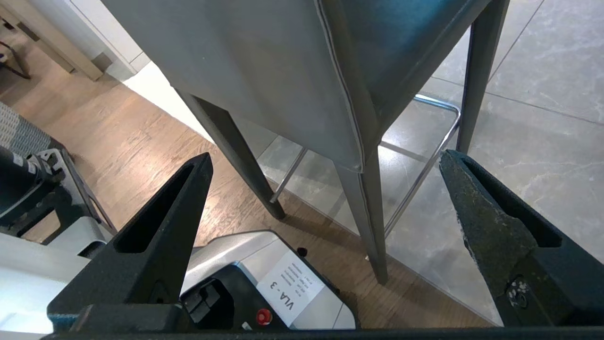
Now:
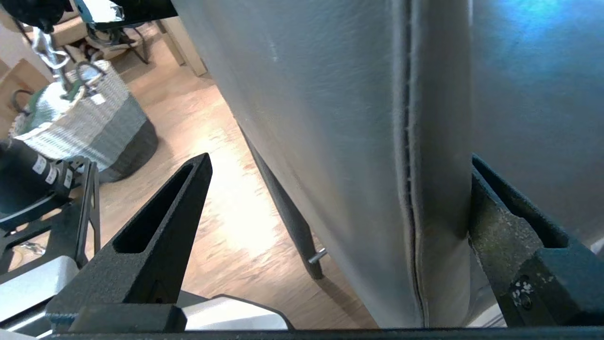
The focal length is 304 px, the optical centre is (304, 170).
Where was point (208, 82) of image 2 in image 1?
[108, 84]
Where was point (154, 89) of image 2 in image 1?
[49, 105]
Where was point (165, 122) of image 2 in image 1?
[74, 137]
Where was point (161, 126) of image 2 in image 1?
[71, 143]
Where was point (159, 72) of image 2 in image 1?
[48, 85]
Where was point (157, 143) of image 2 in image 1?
[73, 161]
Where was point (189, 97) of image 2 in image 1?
[93, 105]
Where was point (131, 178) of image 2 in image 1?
hidden
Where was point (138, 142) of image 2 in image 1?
hidden
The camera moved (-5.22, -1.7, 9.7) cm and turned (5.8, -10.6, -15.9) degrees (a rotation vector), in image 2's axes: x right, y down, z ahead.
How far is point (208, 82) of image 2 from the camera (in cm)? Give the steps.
Match in image 1: (108, 84)
Lens distortion: small
Corrected for the turn = (108, 84) rotated by (-5.8, 10.6, 15.9) degrees = (206, 85)
Parallax in y = 85 - 82 = 3 px, too small to triangulate
Depth by eye ~ 180.1 cm
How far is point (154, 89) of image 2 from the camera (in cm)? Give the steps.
Match in image 1: (49, 105)
Lens distortion: small
Corrected for the turn = (49, 105) rotated by (-5.8, 10.6, 15.9) degrees = (156, 91)
Parallax in x = 156 - 154 = 2 px, too small to triangulate
Depth by eye ~ 202.6 cm
